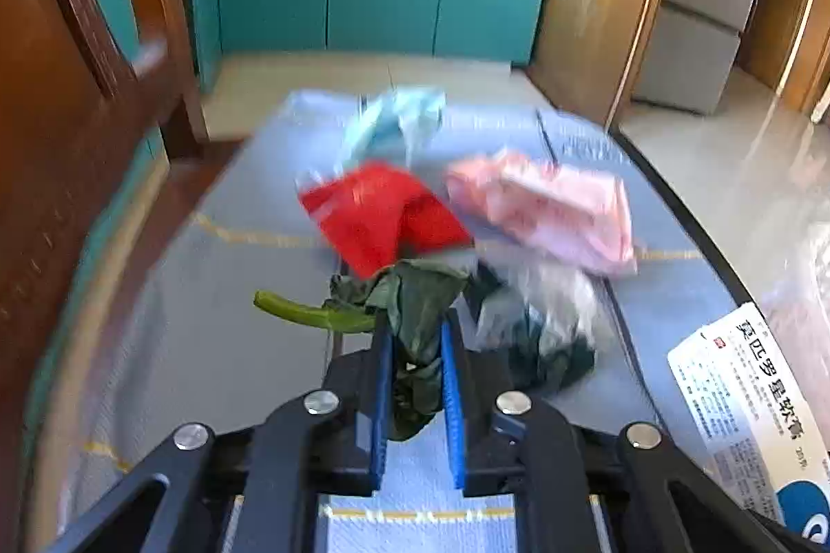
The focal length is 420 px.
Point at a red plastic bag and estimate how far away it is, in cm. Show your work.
Location: (387, 215)
Edge pixels: (329, 243), (435, 195)
Apparent size = √((435 − 329)² + (243 − 195)²) = 116 px
Real size ≈ 6.7 cm
Distance from the camera = focal length × real size ÷ apparent size = 420 × 6.7 ÷ 116 = 24.3 cm
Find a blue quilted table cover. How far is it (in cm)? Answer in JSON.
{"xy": [191, 346], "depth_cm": 18.9}
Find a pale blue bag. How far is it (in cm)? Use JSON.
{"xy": [394, 119], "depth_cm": 27.0}
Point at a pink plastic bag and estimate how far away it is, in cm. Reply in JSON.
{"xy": [545, 212], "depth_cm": 24.1}
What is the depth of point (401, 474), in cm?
15.7
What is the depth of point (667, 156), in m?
1.394
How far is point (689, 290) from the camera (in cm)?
24.7
